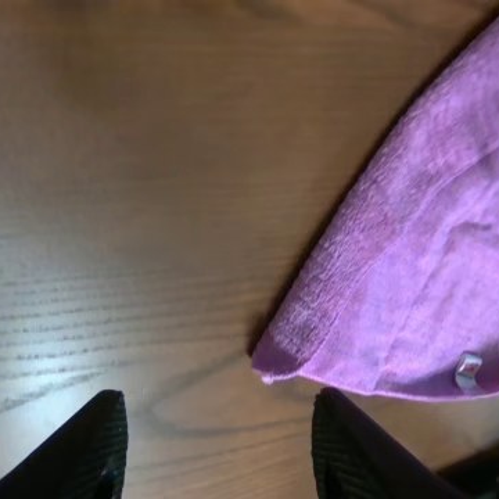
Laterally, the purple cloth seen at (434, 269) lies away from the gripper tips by 16cm right.
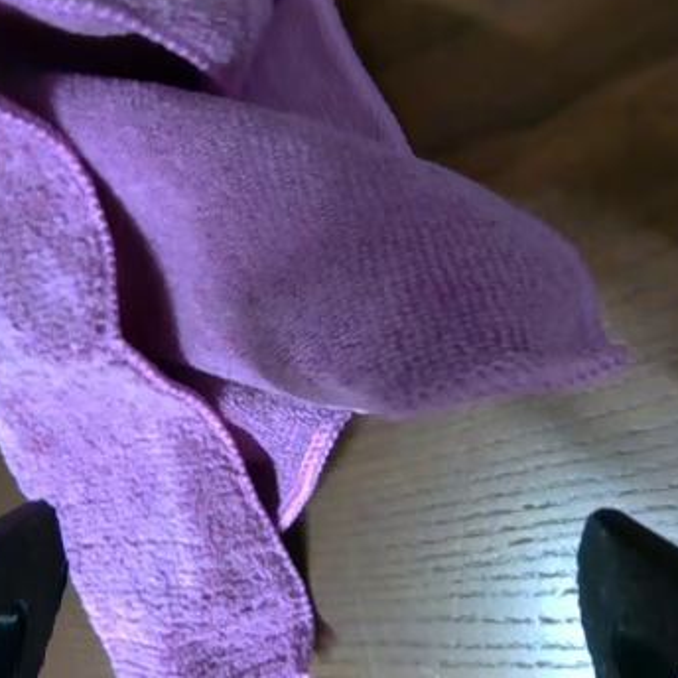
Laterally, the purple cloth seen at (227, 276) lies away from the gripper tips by 2cm left.
